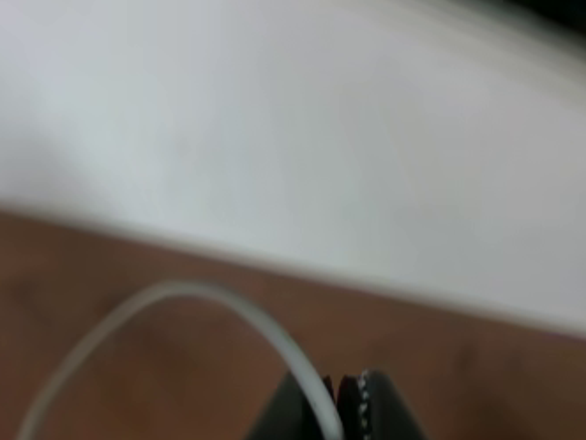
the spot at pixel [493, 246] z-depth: 71.9 cm.
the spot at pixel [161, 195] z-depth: 63.6 cm.
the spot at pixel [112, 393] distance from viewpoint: 55.3 cm.
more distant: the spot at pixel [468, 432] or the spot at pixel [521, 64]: The spot at pixel [468, 432].
